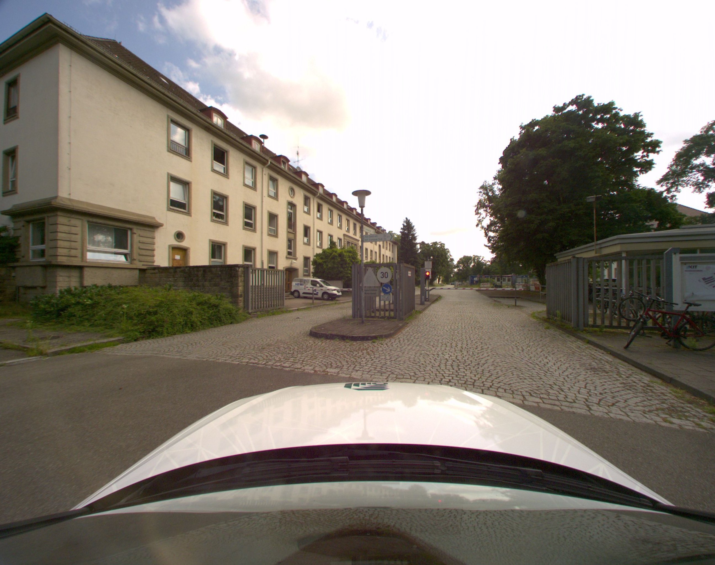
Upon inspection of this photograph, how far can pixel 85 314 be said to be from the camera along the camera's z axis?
359 inches

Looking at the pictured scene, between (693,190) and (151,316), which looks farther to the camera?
(693,190)

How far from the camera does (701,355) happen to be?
5294 millimetres

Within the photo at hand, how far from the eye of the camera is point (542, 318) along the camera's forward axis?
10774 mm

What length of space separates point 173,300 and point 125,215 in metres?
8.07

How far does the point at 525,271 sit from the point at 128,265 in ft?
177

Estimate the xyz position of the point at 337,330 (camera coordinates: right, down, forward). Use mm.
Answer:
(-703, 1363, 7525)

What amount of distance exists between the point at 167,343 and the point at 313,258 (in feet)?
64.3

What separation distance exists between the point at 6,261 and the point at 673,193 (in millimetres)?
42590

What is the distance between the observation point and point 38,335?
25.9 ft

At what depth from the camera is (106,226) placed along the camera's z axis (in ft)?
43.9

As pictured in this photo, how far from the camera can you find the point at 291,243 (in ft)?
97.3

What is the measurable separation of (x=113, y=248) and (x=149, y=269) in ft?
5.95

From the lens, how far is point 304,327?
29.4 ft

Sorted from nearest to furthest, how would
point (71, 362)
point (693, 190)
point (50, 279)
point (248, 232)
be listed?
point (71, 362) → point (50, 279) → point (248, 232) → point (693, 190)

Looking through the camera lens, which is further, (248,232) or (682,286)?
(248,232)

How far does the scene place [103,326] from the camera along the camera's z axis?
8.76 metres

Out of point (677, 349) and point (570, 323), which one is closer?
point (677, 349)

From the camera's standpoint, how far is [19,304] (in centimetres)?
1202

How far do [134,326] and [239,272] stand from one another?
4662 mm

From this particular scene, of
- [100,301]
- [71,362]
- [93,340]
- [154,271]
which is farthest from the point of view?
[154,271]

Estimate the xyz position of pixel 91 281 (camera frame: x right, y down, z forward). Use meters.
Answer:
(-12.57, 0.04, 12.40)

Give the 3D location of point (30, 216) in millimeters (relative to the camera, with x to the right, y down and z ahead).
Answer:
(-15381, -2956, 12377)
